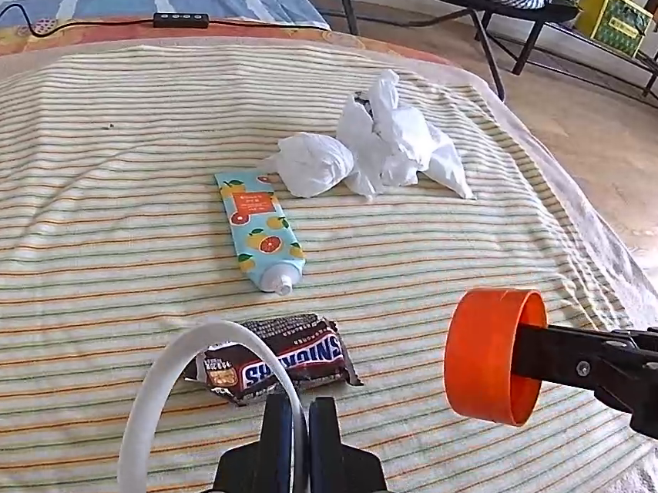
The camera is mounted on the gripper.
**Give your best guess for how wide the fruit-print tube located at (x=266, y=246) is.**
3.5 centimetres

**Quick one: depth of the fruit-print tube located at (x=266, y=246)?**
27.6 centimetres

